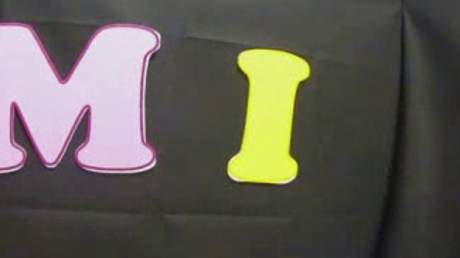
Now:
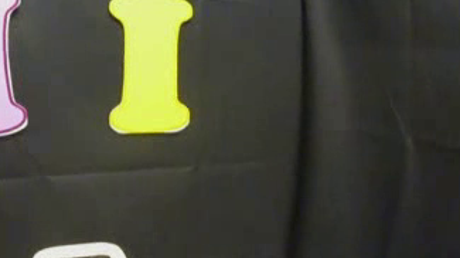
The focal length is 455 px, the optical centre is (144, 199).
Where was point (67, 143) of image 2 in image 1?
[186, 185]
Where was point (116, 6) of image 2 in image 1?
[244, 60]
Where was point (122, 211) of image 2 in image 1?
[229, 253]
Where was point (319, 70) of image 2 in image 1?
[412, 133]
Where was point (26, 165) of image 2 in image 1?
[146, 202]
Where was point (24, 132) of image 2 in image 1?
[151, 171]
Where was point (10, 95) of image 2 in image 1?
[143, 135]
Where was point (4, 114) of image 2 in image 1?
[135, 152]
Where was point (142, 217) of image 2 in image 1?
out of view
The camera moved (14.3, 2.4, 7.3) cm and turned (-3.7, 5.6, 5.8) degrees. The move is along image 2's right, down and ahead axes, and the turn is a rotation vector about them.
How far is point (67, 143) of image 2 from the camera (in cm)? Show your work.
In image 1: (186, 185)
Lens distortion: too large to triangulate
Estimated depth ≈ 86.6 cm
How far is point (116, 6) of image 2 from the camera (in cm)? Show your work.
In image 1: (244, 60)
Lens distortion: too large to triangulate
Estimated depth ≈ 83.3 cm
